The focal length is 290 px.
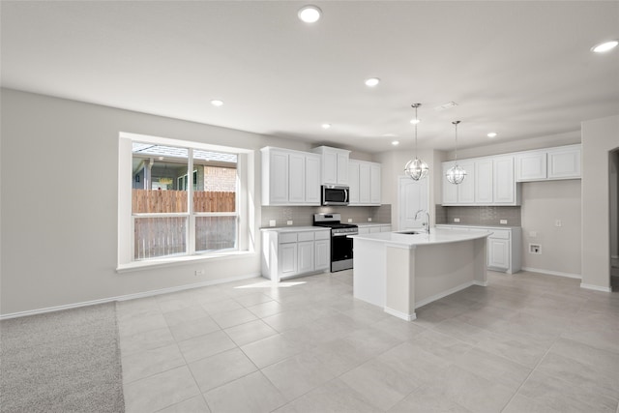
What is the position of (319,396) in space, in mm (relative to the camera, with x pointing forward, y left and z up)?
(1996, -71, -1326)

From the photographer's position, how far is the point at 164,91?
3412 mm

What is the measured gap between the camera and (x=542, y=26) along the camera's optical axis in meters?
2.18

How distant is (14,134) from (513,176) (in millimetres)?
7958

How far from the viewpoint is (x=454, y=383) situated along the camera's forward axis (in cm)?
213

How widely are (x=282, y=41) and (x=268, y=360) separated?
107 inches

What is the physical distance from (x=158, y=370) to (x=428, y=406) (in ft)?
6.77

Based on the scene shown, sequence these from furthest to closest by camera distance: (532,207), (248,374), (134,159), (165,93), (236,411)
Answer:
1. (532,207)
2. (134,159)
3. (165,93)
4. (248,374)
5. (236,411)

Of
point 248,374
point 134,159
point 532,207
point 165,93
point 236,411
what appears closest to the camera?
point 236,411

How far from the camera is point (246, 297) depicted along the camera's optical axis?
13.6 ft

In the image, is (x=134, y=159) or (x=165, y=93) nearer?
(x=165, y=93)

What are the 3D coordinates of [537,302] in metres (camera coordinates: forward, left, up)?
(3.90, -3.11, -1.31)

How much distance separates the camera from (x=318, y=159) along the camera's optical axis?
19.5 feet

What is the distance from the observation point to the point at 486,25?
7.12ft

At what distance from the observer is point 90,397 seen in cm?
201

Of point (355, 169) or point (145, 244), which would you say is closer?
point (145, 244)

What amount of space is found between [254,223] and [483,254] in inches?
157

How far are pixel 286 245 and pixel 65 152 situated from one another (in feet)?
11.1

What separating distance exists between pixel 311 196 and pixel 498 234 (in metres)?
3.86

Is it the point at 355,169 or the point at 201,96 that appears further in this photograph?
the point at 355,169

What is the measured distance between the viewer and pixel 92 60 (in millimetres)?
2691

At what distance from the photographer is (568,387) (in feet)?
6.81

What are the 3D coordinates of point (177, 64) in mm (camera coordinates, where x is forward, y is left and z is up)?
(2779, 1286, 1385)
